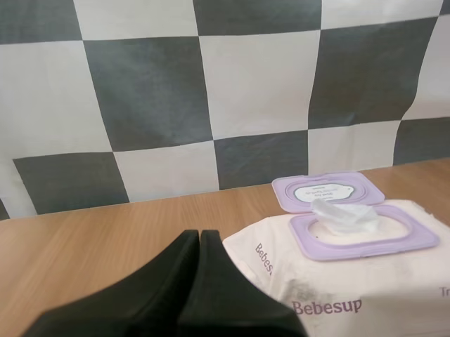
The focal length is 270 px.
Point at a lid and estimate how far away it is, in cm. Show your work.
Pixel: (346, 187)
Endpoints: (276, 197), (374, 185)
Size in pixels = sqrt((374 - 276)^2 + (197 - 185)^2) = 99 px
Actual size ≈ 11.2 cm
Distance from the camera = focal length * actual size / size in pixels = 270 * 11.2 / 99 = 30.5 cm
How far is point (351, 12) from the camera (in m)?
0.340
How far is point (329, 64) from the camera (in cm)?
37.5
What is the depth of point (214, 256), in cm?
9.3
